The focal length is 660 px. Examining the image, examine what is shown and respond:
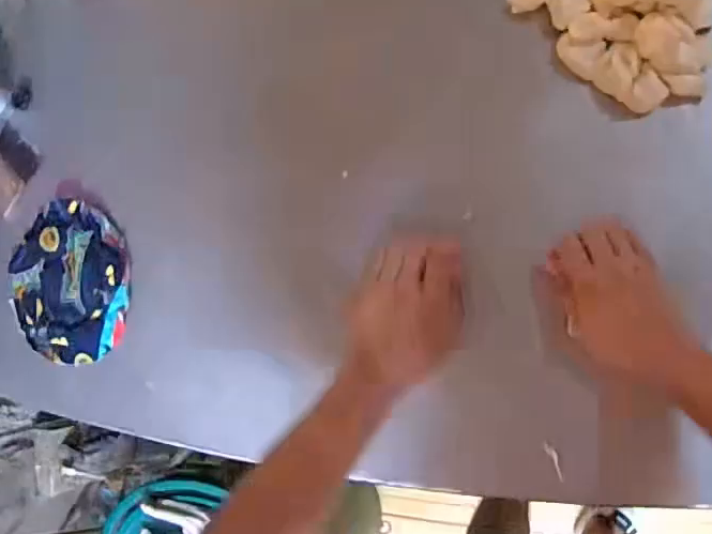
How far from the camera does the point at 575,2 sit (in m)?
0.58

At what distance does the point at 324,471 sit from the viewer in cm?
51.5

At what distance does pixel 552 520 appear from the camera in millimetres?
1404

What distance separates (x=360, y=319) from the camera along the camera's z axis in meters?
0.60

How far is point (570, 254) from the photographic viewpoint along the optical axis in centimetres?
54.6

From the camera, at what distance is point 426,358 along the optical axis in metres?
0.59

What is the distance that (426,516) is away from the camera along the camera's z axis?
5.356 ft

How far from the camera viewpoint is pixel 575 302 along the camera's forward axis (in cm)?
54.7

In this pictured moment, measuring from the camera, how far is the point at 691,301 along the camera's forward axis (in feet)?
1.85
